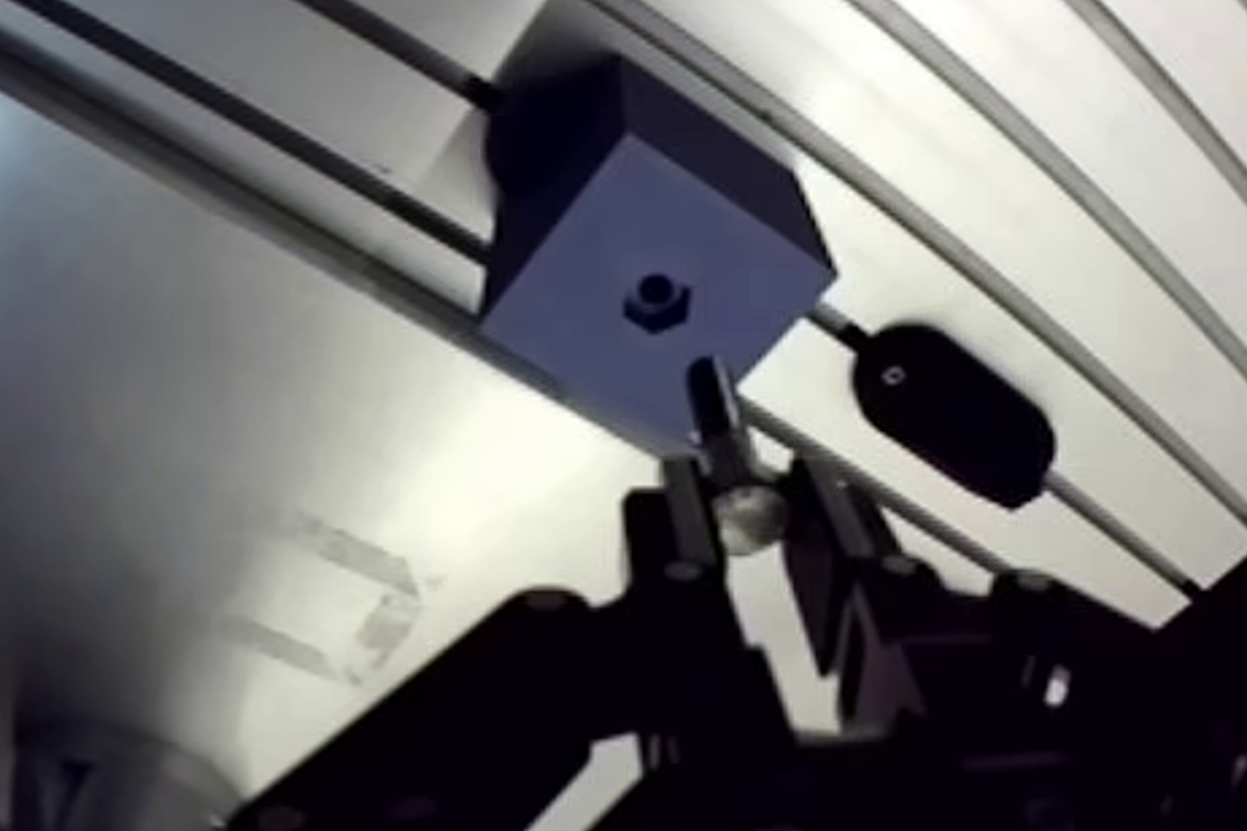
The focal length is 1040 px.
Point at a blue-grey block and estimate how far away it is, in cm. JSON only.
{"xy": [641, 192], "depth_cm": 27.1}
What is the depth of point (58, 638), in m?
0.478
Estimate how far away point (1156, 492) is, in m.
0.421
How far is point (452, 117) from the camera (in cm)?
33.1
